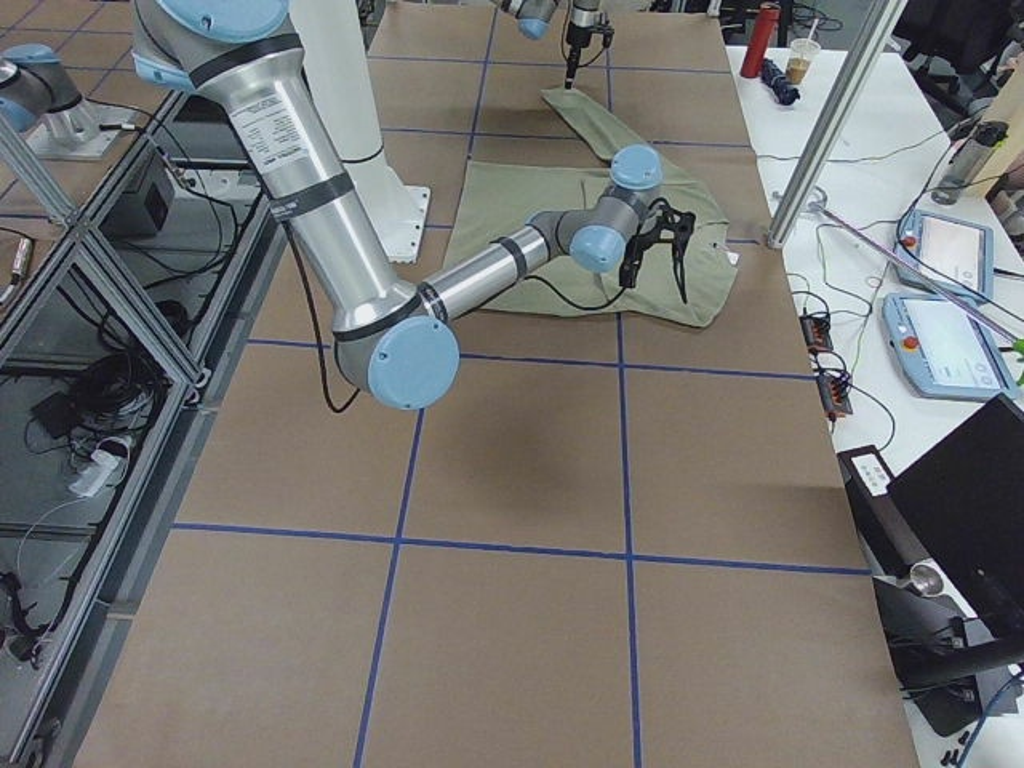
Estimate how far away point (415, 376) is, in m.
0.703
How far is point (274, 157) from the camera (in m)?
0.605
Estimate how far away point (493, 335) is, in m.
1.278
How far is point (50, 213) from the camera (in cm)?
150.0
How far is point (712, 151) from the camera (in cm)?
165.8
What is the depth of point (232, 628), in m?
0.938
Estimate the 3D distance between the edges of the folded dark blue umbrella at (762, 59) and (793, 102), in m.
0.238
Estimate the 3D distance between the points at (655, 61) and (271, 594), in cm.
192.1
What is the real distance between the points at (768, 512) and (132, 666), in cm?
106.8
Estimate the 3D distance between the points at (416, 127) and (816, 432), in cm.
133.5
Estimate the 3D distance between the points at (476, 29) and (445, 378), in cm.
180.0
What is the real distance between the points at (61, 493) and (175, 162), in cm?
110.1
